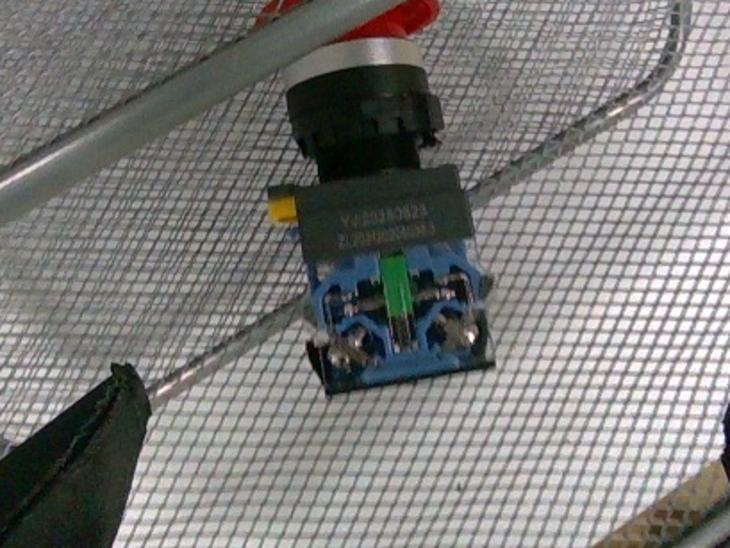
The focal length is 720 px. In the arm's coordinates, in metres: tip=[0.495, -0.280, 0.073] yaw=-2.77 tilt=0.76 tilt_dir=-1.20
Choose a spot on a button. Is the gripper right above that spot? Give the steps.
Button: at (386, 256)
Going straight down, the gripper lands at: (402, 384)
Gap right in the image ≈ -0.004 m
Gap up in the image ≈ 0.024 m
Image right, in the arm's axes = (cos(yaw), sin(yaw)) = (cos(-2.77), sin(-2.77)) = (-0.932, -0.363)
Image up, in the arm's axes = (-sin(yaw), cos(yaw)) = (0.363, -0.932)
Move = gap right × image right + gap up × image up = -0.004 × (-0.932, -0.363) + 0.024 × (0.363, -0.932) = (0.012, -0.021) m
Target = tip + move = (0.495, -0.280) + (0.012, -0.021) = (0.507, -0.301) m
Length of the move = √(0.012² + (-0.021)²) = 0.024 m
Lined up (within 0.02 m)? 0.024 ≥ 0.02, so no
